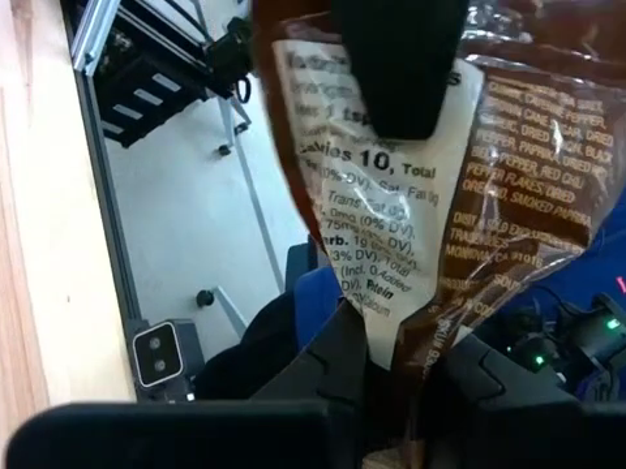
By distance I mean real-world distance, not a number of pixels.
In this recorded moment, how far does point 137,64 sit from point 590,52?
2.067 ft

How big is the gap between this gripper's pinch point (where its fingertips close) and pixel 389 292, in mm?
32

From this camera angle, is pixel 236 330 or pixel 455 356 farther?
pixel 236 330

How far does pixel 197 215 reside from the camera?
1.86m

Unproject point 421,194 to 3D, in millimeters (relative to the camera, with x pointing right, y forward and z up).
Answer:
(19, 74, 7)

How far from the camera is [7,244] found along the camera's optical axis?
0.32 m

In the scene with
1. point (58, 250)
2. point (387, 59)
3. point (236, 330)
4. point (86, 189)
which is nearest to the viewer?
point (387, 59)

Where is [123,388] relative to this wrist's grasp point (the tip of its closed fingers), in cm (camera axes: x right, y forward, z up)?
(-16.7, 23.3, -10.1)

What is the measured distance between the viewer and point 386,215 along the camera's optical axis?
0.08m

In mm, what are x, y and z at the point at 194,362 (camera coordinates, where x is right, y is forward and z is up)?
(-93, 341, -102)

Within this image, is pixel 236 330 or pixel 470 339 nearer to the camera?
pixel 470 339

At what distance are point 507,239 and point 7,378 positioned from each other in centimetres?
32.1

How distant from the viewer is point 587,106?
0.229 feet

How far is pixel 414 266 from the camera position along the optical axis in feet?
0.25

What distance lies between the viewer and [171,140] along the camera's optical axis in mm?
1925

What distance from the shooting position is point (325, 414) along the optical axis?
34 mm

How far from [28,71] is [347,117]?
0.44m

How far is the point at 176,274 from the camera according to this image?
5.275 ft

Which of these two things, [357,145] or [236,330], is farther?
[236,330]

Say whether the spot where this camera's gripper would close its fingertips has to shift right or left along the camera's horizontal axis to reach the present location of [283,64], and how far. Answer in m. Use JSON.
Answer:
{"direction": "left", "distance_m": 0.024}

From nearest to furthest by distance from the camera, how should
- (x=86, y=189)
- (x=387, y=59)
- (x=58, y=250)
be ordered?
(x=387, y=59) < (x=58, y=250) < (x=86, y=189)

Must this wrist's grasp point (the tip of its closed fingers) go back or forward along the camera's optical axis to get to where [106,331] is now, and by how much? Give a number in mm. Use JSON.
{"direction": "forward", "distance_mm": 245}

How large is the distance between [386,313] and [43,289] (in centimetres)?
32.7

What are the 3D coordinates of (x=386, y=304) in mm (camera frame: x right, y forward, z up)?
(14, 78, -13)

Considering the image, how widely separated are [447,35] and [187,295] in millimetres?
1636

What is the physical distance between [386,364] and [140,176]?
5.686ft

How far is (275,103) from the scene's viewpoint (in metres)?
0.08
